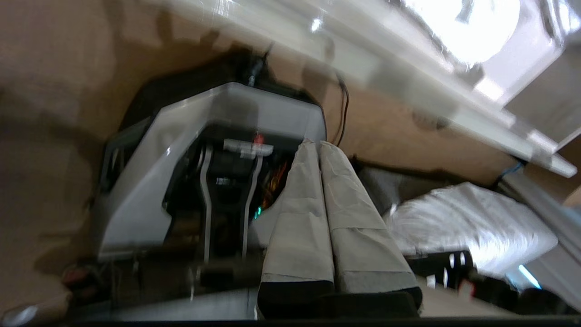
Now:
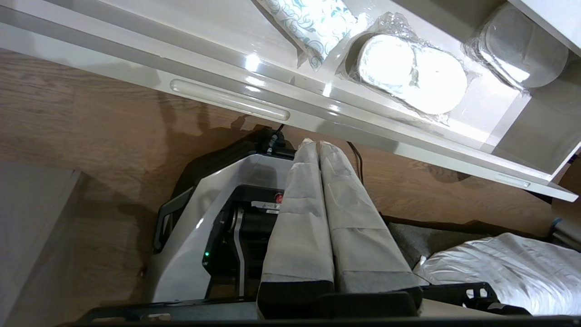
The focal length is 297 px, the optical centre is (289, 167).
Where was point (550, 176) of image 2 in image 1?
[555, 145]
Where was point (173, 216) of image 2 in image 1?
[125, 151]
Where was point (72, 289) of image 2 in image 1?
out of view
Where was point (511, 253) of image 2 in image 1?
[468, 203]
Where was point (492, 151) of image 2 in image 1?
[501, 109]
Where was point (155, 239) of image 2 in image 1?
[102, 174]
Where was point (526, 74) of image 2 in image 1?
[577, 24]
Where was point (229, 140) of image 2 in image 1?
[197, 58]
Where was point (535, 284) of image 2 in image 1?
[485, 235]
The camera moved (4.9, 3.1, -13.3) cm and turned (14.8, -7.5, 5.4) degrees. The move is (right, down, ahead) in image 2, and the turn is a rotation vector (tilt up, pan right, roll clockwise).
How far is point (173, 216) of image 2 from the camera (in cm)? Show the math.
Same point in image 1: (125, 151)
Lens distortion: small
With the camera's turn undone = (125, 151) rotated by (-14.8, 7.5, -5.4) degrees = (172, 241)
Parallax in y = 241 - 216 = 25 px
Pixels from centre = 241 - 167 = 74 px
Depth = (focal length × move down - pixels from centre × move ahead) / parallax = (297 × 3.1 - 74 × (-13.3)) / 25 = (920.7 - (-984.2)) / 25 = 1904.9 / 25 = 76.2 cm
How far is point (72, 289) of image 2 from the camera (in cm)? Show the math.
Same point in image 1: out of view, so can't triangulate
Depth by eye ≈ 101.5 cm
